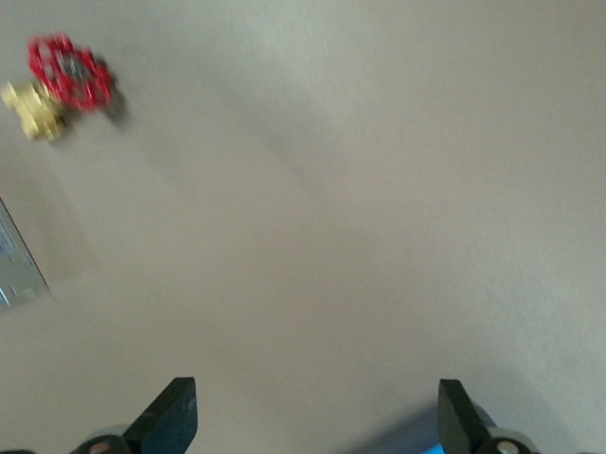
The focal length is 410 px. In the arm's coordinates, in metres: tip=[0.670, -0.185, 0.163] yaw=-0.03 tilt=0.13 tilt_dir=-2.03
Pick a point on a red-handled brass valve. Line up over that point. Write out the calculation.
Red-handled brass valve: at (59, 82)
Going straight down, the gripper lands at: (341, 280)
Gap right in the image ≈ -0.179 m
Gap up in the image ≈ 0.148 m
Image right, in the arm's axes = (cos(yaw), sin(yaw)) = (cos(-0.03), sin(-0.03)) = (1.000, -0.030)
Image up, in the arm's axes = (-sin(yaw), cos(yaw)) = (0.030, 1.000)
Move = gap right * image right + gap up * image up = -0.179 * (1.000, -0.030) + 0.148 * (0.030, 1.000) = (-0.175, 0.153) m
Goal = tip + move = (0.670, -0.185) + (-0.175, 0.153) = (0.495, -0.032) m
Length of the move = sqrt((-0.175)^2 + 0.153^2) = 0.232 m
Lined up to begin with (within 0.02 m)? 0.232 >= 0.02, so no
